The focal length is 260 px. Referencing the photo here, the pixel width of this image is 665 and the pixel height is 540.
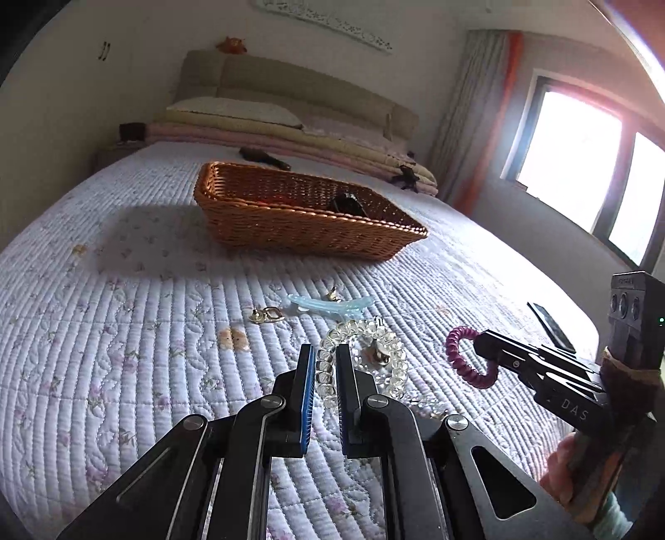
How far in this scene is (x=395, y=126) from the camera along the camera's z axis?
1.780 meters

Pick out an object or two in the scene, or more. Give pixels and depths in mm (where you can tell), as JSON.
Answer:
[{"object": "clear bead bracelet", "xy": [398, 369]}, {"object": "light blue hair clip", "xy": [328, 303], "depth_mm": 224}, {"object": "window", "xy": [581, 158]}, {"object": "wicker basket", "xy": [299, 220], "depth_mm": 237}, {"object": "clear yellowish coil hair tie", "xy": [326, 376]}]

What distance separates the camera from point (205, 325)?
0.548 ft

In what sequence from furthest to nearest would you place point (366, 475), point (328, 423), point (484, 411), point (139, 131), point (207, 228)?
point (139, 131) > point (207, 228) > point (484, 411) > point (328, 423) > point (366, 475)

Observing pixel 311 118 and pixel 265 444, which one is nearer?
pixel 265 444

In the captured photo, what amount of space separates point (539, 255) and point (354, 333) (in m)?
1.990

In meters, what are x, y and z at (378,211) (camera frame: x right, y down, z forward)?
(0.084, -0.119, 0.404)

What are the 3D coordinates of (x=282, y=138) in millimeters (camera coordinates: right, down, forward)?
(-216, -707, 1091)

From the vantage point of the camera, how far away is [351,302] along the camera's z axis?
0.228 meters

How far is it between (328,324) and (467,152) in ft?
7.704

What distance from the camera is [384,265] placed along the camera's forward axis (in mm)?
342

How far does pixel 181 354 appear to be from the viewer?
0.140 meters

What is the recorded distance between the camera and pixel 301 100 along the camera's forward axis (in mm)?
1441

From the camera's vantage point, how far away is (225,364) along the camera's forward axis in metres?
0.147

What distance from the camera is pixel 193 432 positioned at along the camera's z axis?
60 mm

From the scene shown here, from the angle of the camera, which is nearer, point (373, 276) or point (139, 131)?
point (373, 276)

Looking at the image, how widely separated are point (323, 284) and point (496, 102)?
2.438 metres

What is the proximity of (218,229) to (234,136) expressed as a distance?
1031 mm
